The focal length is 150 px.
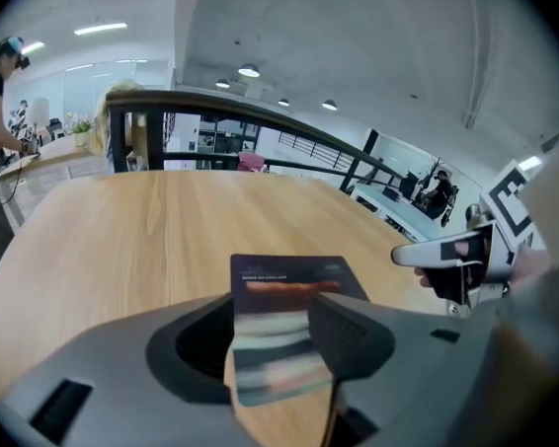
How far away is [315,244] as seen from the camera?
325 mm

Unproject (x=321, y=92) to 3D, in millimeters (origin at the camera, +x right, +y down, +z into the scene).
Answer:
(1631, -4880, 4345)

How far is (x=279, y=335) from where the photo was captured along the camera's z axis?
0.504 ft

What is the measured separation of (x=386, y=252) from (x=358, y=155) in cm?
101.3

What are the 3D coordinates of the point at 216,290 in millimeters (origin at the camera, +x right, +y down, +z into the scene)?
(-81, 89, 176)

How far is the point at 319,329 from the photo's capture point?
0.262ft

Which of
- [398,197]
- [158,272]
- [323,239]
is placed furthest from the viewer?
[398,197]

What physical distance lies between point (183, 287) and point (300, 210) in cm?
35.4

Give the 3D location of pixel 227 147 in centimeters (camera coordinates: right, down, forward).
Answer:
(-237.4, -352.6, 614.5)

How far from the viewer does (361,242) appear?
39.8cm

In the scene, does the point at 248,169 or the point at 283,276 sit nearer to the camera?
the point at 283,276

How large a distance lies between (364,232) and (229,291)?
1.467 ft

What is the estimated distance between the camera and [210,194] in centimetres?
35.7

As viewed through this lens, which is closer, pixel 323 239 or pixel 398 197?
pixel 323 239

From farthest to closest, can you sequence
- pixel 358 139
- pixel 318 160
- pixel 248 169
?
pixel 318 160 > pixel 358 139 > pixel 248 169

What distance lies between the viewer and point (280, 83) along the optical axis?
4605 millimetres

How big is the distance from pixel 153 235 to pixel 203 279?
0.124 metres

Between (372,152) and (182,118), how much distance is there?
7.619 metres

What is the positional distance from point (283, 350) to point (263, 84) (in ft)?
23.975

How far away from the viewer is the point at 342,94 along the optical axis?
154.22 inches

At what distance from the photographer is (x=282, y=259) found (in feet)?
0.854

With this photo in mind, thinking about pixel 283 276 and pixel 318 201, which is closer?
pixel 283 276

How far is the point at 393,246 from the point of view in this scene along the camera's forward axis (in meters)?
0.443
